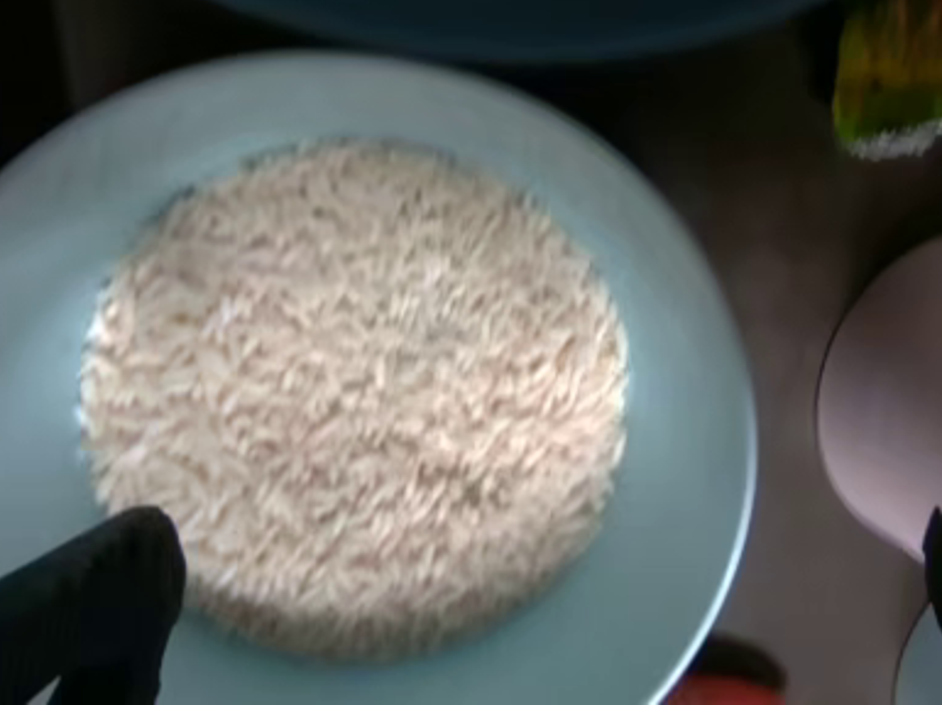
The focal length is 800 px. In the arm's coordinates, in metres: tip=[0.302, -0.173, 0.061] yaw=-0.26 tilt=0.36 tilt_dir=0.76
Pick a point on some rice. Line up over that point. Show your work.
Rice: at (358, 351)
Going straight down, the gripper lands at: (497, 411)
Gap right in the image ≈ -0.024 m
Gap up in the image ≈ 0.012 m
Image right, in the arm's axes = (cos(yaw), sin(yaw)) = (cos(-0.26), sin(-0.26)) = (0.966, -0.257)
Image up, in the arm's axes = (-sin(yaw), cos(yaw)) = (0.257, 0.966)
Move = gap right × image right + gap up × image up = -0.024 × (0.966, -0.257) + 0.012 × (0.257, 0.966) = (-0.020, 0.018) m
New position = tip + move = (0.302, -0.173) + (-0.020, 0.018) = (0.282, -0.155) m
Length of the move = √((-0.020)² + 0.018²) = 0.027 m
Lined up before moving (within 0.02 m)? 0.027 ≥ 0.02, so no
